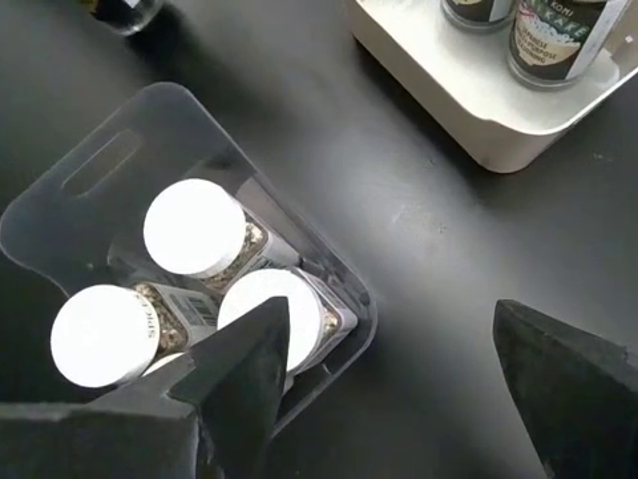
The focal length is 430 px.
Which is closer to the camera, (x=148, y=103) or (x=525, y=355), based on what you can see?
(x=525, y=355)

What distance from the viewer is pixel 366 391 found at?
0.898 feet

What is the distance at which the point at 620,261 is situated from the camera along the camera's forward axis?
0.835 ft

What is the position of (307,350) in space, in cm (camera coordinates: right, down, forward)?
(-0.4, 4.6, 17.8)

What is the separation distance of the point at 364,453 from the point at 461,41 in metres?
0.292

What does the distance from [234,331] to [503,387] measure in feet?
0.740

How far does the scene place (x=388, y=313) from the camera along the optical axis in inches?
11.06

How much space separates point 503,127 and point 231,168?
7.65 inches

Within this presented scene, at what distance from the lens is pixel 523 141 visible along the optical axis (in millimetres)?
225

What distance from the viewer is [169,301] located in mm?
231

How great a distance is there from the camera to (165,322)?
0.213 m

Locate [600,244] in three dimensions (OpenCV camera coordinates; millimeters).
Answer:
(180, 3, 260)

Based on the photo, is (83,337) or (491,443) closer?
(83,337)

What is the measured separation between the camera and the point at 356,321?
263mm

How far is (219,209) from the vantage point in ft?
0.650

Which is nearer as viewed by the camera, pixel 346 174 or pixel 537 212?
pixel 537 212

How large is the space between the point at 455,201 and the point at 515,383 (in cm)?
21.1

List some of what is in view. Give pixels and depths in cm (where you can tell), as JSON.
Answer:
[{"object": "white tray", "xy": [507, 113]}, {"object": "clear tray", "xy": [81, 173]}, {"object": "black table", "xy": [456, 253], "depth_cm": 27.8}]
